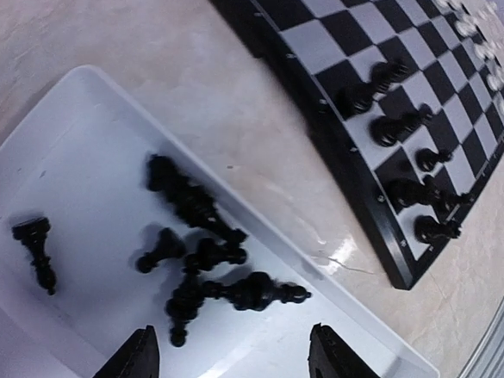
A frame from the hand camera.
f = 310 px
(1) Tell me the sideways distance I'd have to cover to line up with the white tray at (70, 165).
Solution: left by 81 millimetres
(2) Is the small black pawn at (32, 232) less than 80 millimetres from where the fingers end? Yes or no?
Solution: no
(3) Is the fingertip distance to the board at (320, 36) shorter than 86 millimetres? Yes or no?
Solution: no
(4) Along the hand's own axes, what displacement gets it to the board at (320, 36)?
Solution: right by 55 millimetres, up by 101 millimetres, forward by 125 millimetres
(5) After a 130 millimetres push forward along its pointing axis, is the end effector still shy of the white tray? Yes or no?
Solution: no
